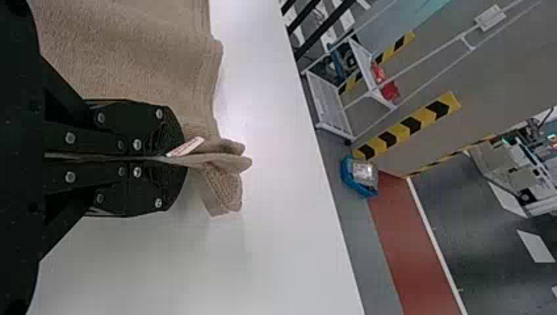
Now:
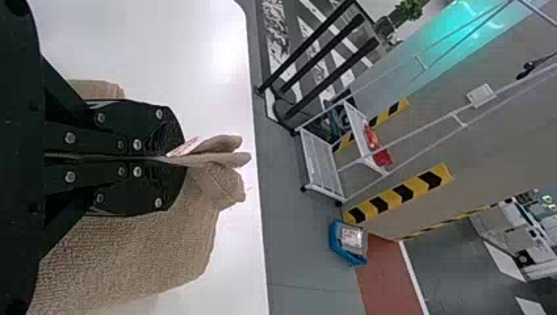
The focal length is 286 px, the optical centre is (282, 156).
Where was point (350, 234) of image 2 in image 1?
[361, 168]
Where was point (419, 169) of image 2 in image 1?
[427, 100]
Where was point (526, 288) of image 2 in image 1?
[527, 223]
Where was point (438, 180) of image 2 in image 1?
[445, 108]
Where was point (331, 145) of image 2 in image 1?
[337, 87]
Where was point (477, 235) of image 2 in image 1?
[481, 176]
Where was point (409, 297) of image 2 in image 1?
[417, 226]
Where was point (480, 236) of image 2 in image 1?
[484, 177]
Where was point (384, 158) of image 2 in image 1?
[391, 90]
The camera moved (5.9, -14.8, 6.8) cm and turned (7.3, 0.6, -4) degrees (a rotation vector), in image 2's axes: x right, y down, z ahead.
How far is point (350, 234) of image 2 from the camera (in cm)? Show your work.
In image 1: (361, 168)
Lens distortion: small
Corrected for the turn = (361, 168) rotated by (-7.3, -0.6, 4) degrees = (357, 210)
Shift in y = 210 - 234 = -24 px
Pixels from centre = 210 - 156 = 54 px
Depth = (focal length * move down - pixels from centre * move ahead) / shift = (286 * (-14.8) - 54 * 6.8) / (-24) = (-4232.8 - 367.2) / (-24) = -4600 / (-24) = 191.7 cm
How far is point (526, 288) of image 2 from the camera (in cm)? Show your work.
In image 1: (527, 223)
Lens distortion: small
Corrected for the turn = (527, 223) rotated by (-7.3, -0.6, 4) degrees = (526, 280)
Shift in y = 280 - 288 = -8 px, too small to triangulate
Depth: about 566.6 cm
